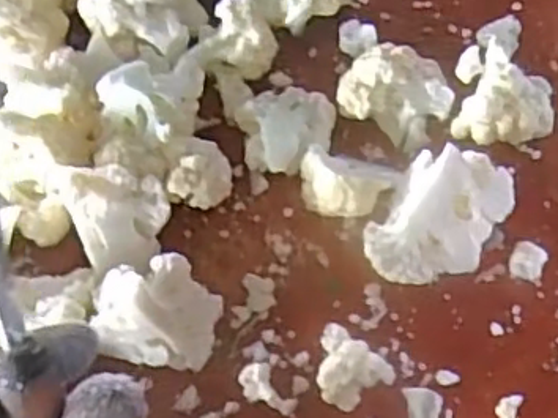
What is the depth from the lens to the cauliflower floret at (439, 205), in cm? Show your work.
Opposite edges: (482, 153), (394, 282)
True size across the line of sight ≈ 6.6 cm
Apparent size = sqrt((482 - 394)^2 + (282 - 153)^2) = 156 px
Focal length ≈ 880 px
Depth = focal length * true size / apparent size = 880 * 6.6 / 156 = 37.2 cm
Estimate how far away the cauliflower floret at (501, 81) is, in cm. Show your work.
Opposite edges: (508, 14), (508, 144)
True size across the line of sight ≈ 6.1 cm
Apparent size = 144 - 14 = 130 px
Depth = focal length * true size / apparent size = 880 * 6.1 / 130 = 41.3 cm
